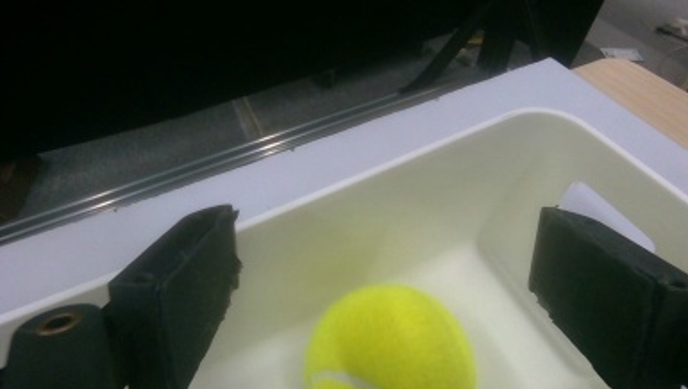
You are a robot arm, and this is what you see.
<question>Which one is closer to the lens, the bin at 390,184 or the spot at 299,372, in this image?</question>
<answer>the bin at 390,184</answer>
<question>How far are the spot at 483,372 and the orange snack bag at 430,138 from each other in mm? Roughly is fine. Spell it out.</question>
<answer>no orange snack bag visible</answer>
